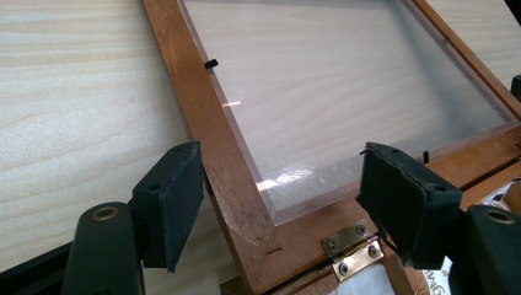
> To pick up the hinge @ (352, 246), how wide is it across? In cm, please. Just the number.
1.6
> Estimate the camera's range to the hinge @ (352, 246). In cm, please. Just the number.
10.4
